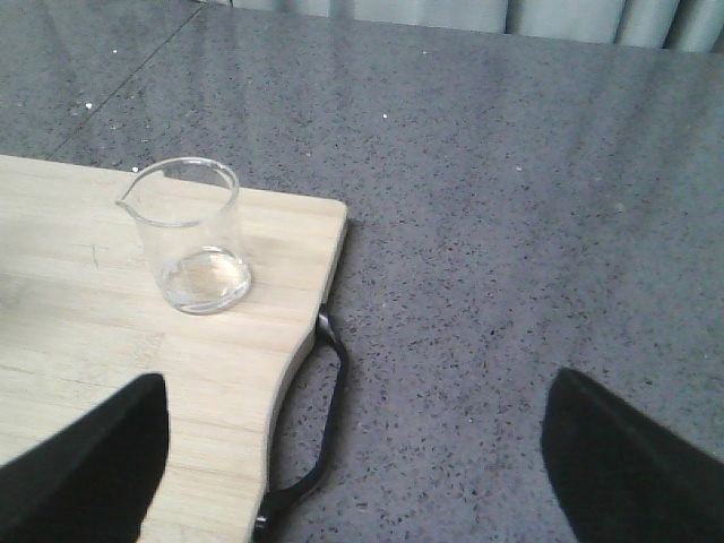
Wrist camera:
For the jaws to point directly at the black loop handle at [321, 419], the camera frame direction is down.
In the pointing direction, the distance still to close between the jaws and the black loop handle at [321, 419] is 11.0 cm.
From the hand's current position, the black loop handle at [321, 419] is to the left.
